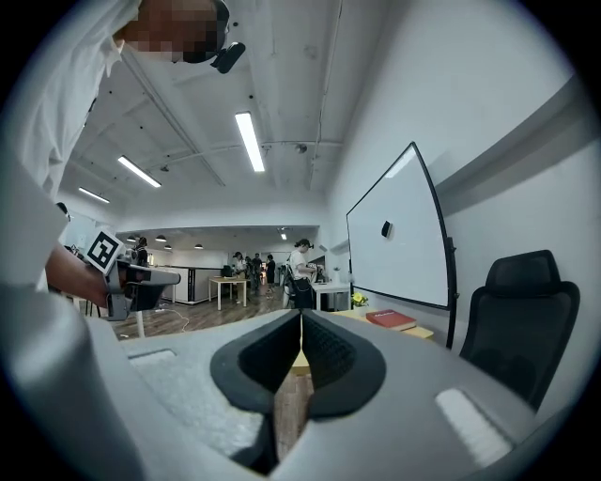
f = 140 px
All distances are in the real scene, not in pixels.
Straight-line distance, pixel (355, 229) to pixel (317, 198): 2.51 m.
From where the picture was taken, pixel (279, 140) is about 2.30 m away.
Pixel (317, 198) sits 3.82 m from the camera.
In the real scene, pixel (185, 261) and pixel (402, 206) are separated by 6.48 m, point to point.
Pixel (371, 294) appears at a camera distance of 1.63 m.
Seen from the camera, pixel (313, 224) lies at a depth of 3.67 m.
Relative to the camera, pixel (185, 261) sits at a depth of 4.67 m.
